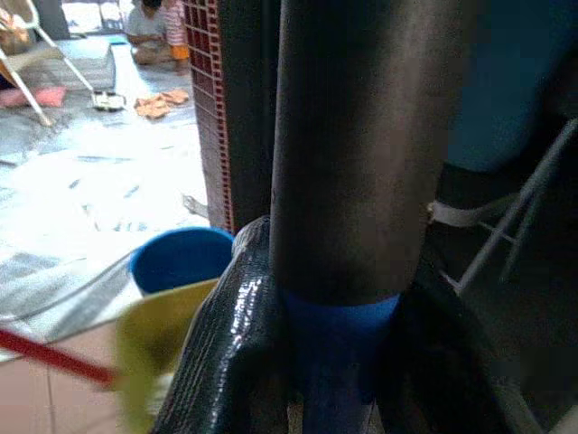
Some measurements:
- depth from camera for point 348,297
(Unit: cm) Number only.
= 5.8
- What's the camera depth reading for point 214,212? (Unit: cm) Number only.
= 120.0
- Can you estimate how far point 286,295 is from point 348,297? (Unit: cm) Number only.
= 1.0
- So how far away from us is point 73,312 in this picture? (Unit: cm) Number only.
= 106.6
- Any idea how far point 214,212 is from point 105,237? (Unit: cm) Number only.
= 45.3
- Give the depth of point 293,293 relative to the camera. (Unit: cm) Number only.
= 6.1
